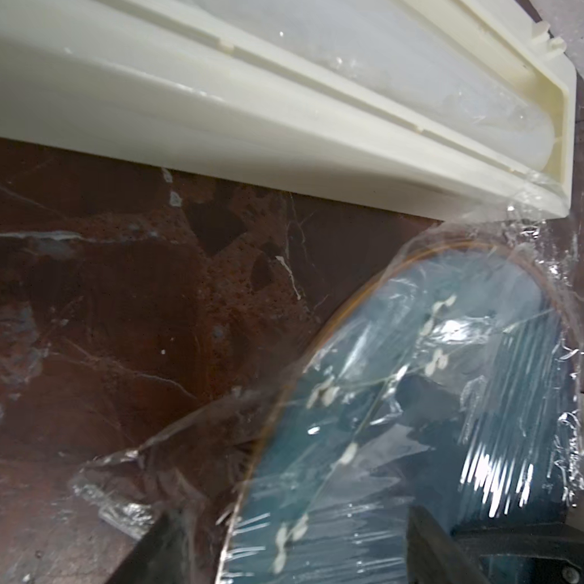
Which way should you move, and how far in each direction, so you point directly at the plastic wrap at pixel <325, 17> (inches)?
right: 0 inches, then up: 4 inches

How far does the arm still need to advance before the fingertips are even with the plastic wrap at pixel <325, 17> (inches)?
3 inches

